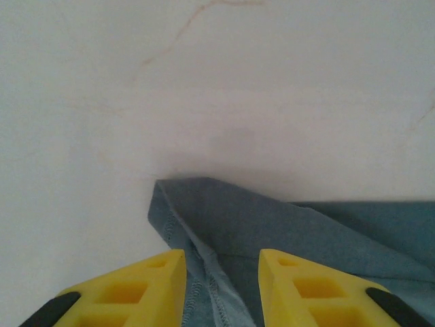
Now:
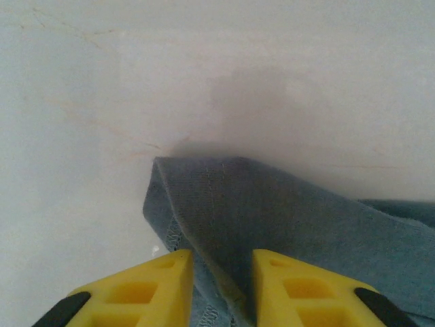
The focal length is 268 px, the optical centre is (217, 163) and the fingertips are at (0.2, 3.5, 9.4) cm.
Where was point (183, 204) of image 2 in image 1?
[180, 207]
